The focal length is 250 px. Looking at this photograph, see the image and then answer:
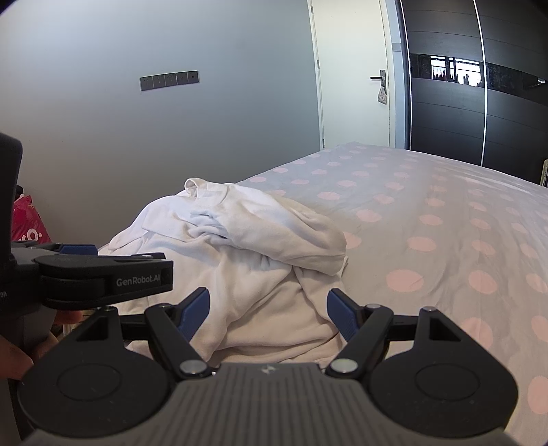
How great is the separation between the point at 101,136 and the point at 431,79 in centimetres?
250.3

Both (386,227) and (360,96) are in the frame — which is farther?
(360,96)

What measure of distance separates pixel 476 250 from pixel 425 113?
6.324 ft

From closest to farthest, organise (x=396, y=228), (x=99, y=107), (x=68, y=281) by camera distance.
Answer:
(x=68, y=281), (x=396, y=228), (x=99, y=107)

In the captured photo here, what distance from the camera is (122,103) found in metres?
1.14

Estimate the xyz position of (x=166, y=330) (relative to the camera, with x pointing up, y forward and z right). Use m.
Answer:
(-0.030, 0.075, -0.033)

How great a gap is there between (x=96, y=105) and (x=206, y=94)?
726 millimetres

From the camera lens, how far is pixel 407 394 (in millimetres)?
45

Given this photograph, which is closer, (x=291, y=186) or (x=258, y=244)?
(x=258, y=244)

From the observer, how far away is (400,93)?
5.873 ft

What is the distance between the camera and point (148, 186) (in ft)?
4.65

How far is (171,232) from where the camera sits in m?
0.39

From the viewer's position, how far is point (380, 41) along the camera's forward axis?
1657mm

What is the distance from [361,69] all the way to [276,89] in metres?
0.84

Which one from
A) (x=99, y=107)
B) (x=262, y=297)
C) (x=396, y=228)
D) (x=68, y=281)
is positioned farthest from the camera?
(x=99, y=107)

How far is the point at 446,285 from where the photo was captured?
0.39 m

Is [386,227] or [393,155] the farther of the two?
[393,155]

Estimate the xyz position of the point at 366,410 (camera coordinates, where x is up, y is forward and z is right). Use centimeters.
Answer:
(-3.6, 4.2, 2.0)

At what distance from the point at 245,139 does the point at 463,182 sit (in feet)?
4.83

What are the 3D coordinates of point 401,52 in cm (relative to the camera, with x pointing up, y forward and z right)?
(158.5, 160.1, 114.2)

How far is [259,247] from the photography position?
0.37 meters

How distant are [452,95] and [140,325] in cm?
249.0

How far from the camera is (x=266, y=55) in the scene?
1701mm
